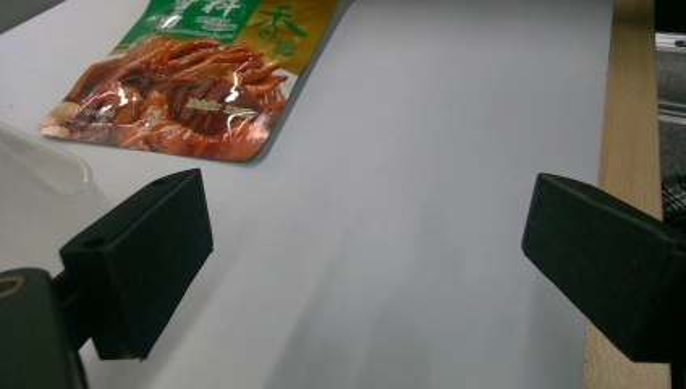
Find the distance between pixel [203, 324] and the camera. No need to be exact. Answer: approximately 14 centimeters
Need depth of pixel [266, 85] from the camera. No need to be exact. Answer: approximately 23 centimeters
Is pixel [635, 260] set back farther from the camera than pixel [345, 292]? (yes/no) Answer: no
